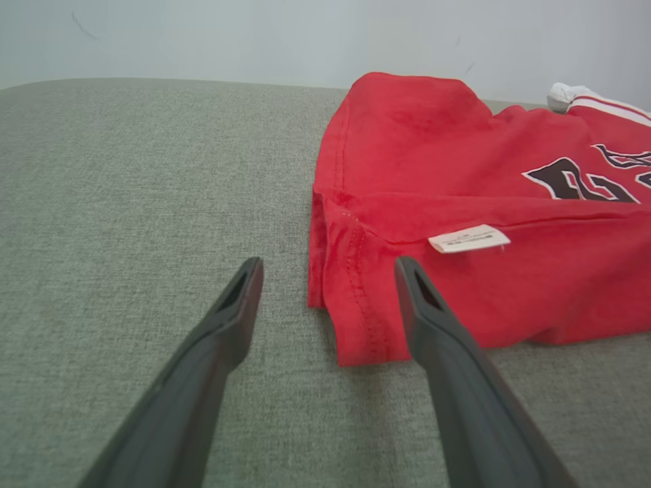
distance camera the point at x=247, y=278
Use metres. 0.095 metres
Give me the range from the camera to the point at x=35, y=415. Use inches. 3.9 inches
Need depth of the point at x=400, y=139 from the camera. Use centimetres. 22.1 centimetres
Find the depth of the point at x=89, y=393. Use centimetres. 10.5 centimetres
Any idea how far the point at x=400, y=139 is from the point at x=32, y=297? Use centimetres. 21.5 centimetres
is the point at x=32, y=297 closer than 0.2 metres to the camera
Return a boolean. true
